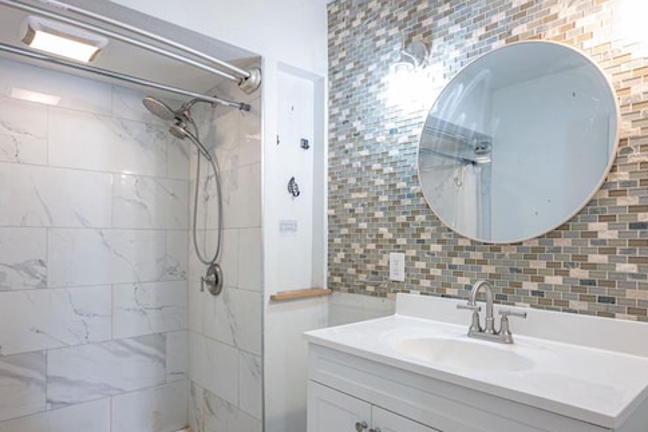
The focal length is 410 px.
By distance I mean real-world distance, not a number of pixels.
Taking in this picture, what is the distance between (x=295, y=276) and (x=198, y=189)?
2.69ft

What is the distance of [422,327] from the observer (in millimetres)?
1561

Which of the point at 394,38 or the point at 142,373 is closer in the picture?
the point at 394,38

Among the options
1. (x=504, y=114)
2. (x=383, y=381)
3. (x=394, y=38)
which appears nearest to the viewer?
(x=383, y=381)

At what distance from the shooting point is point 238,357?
198cm

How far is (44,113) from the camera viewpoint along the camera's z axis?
1989 millimetres

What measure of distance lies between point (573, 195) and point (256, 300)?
1321 millimetres

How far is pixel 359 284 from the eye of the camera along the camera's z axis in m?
1.95

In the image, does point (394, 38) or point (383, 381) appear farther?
point (394, 38)

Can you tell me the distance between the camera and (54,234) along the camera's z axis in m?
1.99

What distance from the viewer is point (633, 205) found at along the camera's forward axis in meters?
1.18

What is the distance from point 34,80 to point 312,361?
6.16 ft

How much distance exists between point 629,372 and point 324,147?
154 cm

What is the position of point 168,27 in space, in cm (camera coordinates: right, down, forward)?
(-61, -73, 160)

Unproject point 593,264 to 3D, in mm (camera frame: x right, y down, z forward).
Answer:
(816, 148, 1247)

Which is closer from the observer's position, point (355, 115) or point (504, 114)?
point (504, 114)

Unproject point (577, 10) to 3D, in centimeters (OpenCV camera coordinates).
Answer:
(79, -64, 132)

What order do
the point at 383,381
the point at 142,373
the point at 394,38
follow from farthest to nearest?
the point at 142,373 > the point at 394,38 > the point at 383,381

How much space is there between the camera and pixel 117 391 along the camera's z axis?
214 cm

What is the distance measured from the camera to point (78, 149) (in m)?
2.08

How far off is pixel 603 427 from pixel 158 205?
2.21 m

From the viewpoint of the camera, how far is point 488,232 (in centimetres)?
149

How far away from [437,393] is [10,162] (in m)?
2.08
